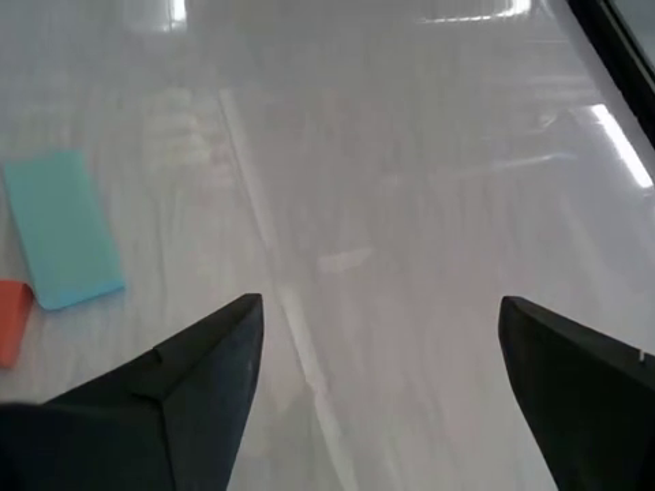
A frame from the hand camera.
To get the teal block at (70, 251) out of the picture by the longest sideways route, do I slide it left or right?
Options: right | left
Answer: right
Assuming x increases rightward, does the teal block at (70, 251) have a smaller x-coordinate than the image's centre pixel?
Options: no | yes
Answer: yes
